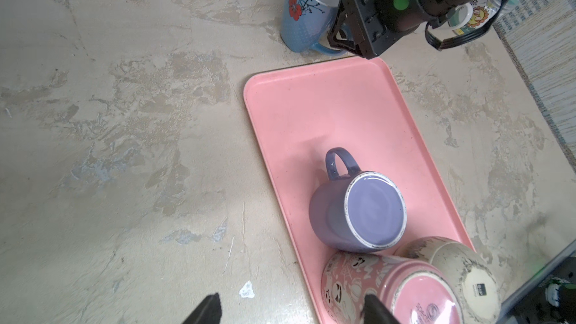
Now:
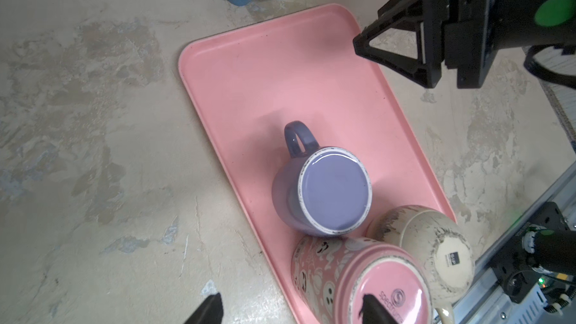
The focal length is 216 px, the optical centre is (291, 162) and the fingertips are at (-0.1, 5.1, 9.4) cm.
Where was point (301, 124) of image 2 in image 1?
[344, 150]
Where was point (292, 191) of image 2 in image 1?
[334, 206]
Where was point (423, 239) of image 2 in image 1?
[452, 267]
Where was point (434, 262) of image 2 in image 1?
[462, 290]
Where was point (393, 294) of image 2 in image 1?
[428, 308]
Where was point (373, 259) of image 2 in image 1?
[412, 271]
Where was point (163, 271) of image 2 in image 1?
[210, 266]
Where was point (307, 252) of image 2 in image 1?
[340, 266]
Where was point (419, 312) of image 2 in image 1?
out of view
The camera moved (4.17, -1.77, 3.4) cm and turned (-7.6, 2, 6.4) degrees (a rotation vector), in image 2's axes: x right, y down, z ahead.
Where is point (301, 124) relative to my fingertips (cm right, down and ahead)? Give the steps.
Same point in image 1: (344, 150)
Lens distortion: small
Corrected for the turn = (344, 150) rotated by (7.6, -2, -6.4) degrees = (334, 116)
Disparity in x = 334 - 301 = 33 px
Pixels from centre = 334 - 291 = 43 px
Depth = (focal length * move right - pixels from centre * move ahead) / disparity = (216 * 4.17 - 43 * 3.4) / 33 = (900.72 - 146.2) / 33 = 754.52 / 33 = 22.9 cm
Right of the camera ~ 1.0 cm
Down from the camera ~ -3.8 cm
From the fingertips = (right, down, depth) - fingertips = (1.0, -3.8, 22.9) - (-0.1, 5.1, 9.4) = (1.1, -8.9, 13.5) cm
Would the fingertips close on that exact spot? no
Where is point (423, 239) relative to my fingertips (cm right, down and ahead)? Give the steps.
Same point in image 1: (452, 267)
Lens distortion: small, but non-square pixels can throw off triangulation
Estimated depth ~ 21.3 cm
Right of the camera ~ 13.1 cm
Down from the camera ~ 7.1 cm
From the fingertips = (right, down, depth) - fingertips = (13.1, 7.1, 21.3) - (-0.1, 5.1, 9.4) = (13.2, 2.0, 11.9) cm
Would the fingertips close on that exact spot? no
